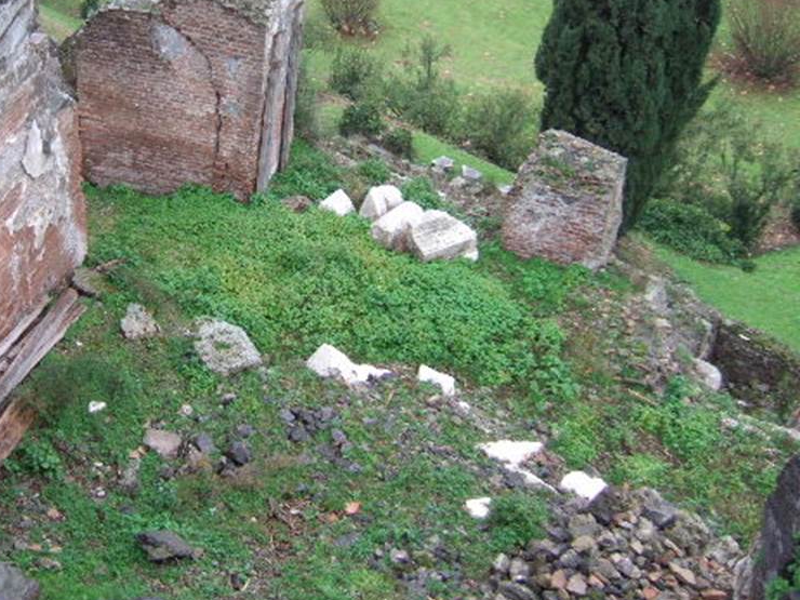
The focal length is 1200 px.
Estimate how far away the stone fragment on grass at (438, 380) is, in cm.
824.2
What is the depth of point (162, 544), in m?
5.984
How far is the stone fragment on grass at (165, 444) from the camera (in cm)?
693.0
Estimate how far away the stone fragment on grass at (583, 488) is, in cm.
734.0
